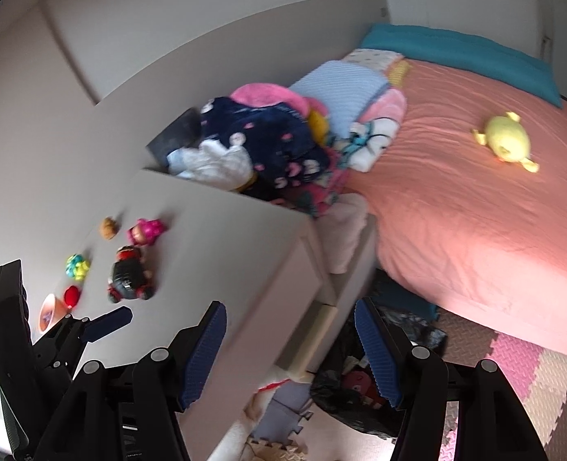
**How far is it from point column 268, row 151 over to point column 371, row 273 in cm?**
56.9

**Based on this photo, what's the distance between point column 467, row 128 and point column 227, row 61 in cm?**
88.1

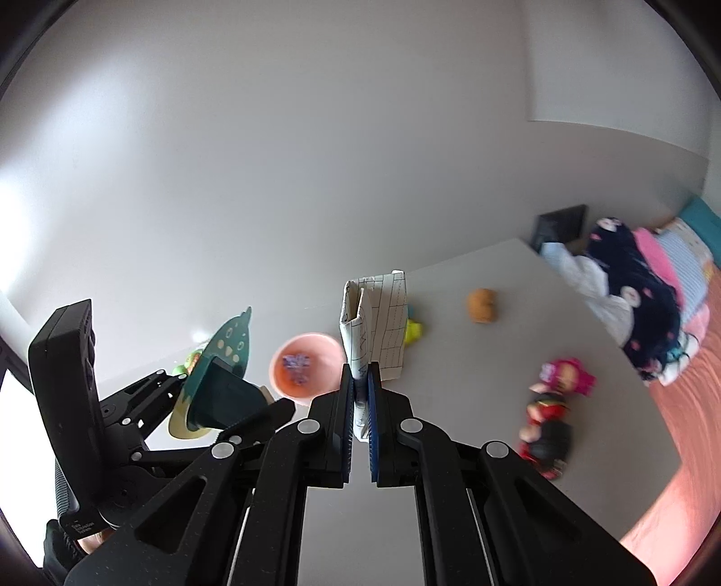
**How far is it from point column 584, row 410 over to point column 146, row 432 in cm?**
41.6

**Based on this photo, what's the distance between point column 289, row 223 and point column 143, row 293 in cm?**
26.0

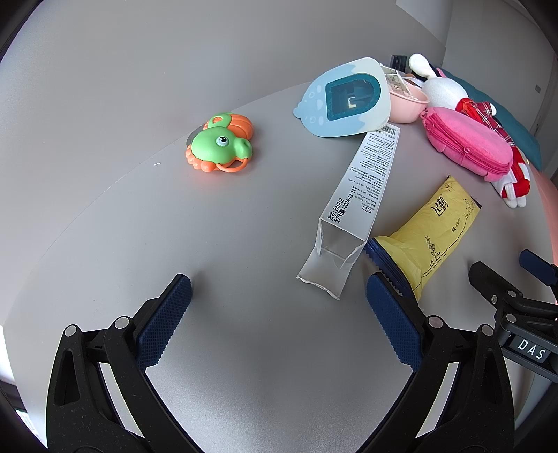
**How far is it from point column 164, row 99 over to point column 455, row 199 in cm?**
28.6

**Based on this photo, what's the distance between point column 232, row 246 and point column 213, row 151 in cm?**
7.3

